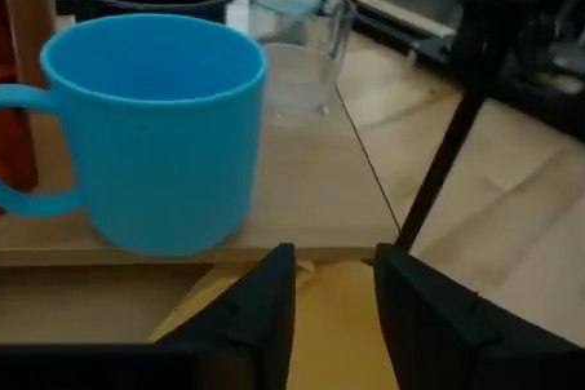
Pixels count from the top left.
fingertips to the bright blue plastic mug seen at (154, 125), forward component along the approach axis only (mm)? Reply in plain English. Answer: The forward distance from the fingertips along the gripper's pointing direction to the bright blue plastic mug is 52 mm.
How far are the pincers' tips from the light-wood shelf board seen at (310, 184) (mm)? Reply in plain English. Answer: The Euclidean distance from the gripper fingertips to the light-wood shelf board is 160 mm.
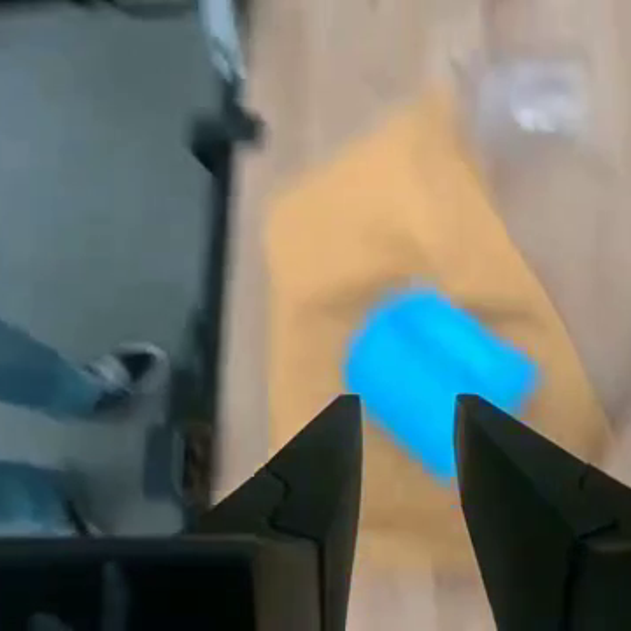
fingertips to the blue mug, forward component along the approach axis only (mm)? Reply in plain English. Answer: The forward distance from the fingertips along the gripper's pointing direction to the blue mug is 168 mm.
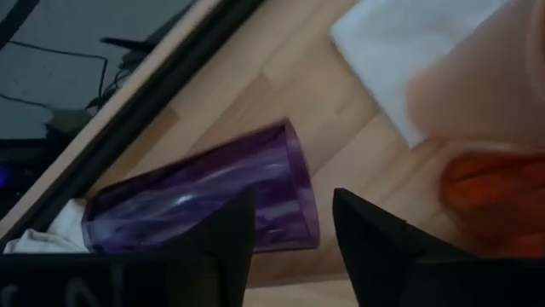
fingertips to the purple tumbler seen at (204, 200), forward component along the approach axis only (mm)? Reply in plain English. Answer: The forward distance from the fingertips along the gripper's pointing direction to the purple tumbler seen at (204, 200) is 55 mm.
